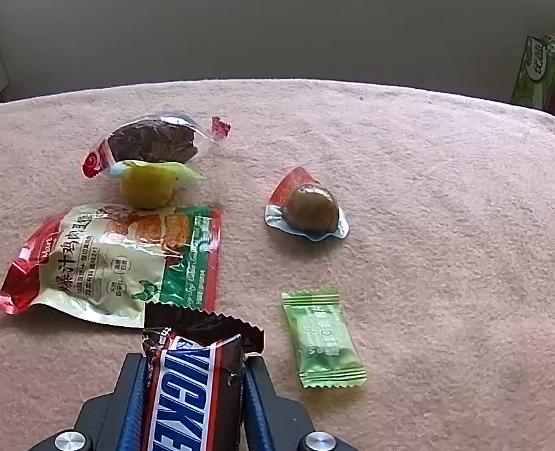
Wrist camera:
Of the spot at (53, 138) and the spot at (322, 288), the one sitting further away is the spot at (53, 138).
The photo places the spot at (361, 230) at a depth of 19.3 cm.
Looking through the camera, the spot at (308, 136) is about 25.1 cm away.
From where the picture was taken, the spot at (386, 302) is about 16.3 cm away.
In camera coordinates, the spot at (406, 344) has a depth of 14.6 cm.
